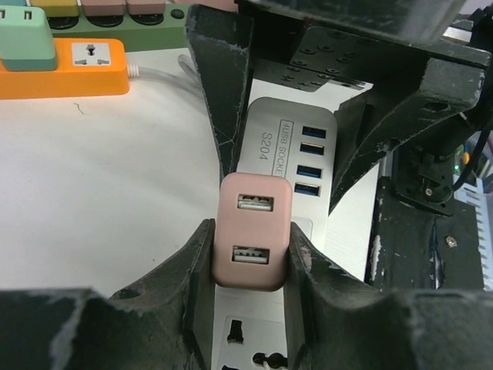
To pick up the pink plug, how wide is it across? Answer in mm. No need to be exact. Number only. 25
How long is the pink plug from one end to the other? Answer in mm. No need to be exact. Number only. 39
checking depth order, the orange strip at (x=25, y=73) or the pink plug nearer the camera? pink plug
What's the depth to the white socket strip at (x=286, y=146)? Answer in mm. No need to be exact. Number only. 169
